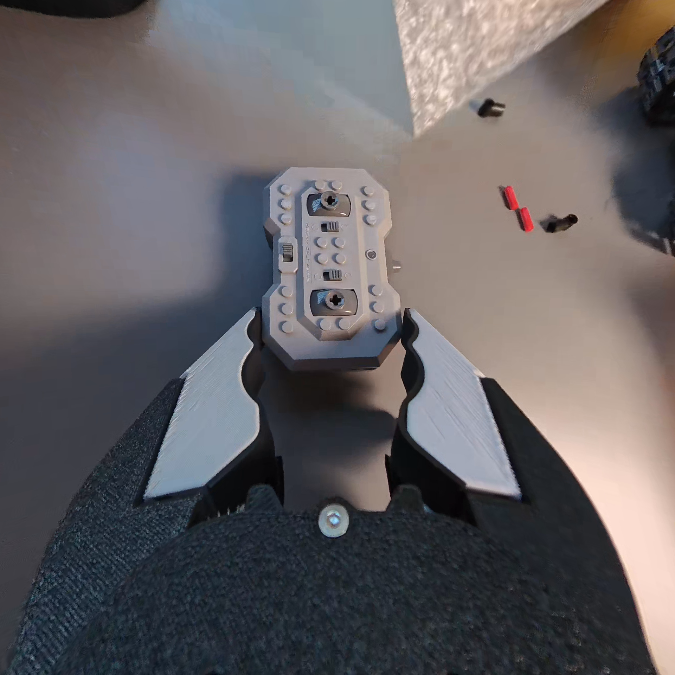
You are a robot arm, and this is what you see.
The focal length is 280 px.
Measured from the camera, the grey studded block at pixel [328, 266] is 13cm away.
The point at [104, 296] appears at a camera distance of 15cm.
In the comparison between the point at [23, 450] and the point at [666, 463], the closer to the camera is the point at [23, 450].
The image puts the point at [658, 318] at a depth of 18cm.
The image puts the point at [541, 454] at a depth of 7cm.
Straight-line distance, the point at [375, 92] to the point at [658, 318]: 24cm.
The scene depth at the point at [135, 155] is 17cm.
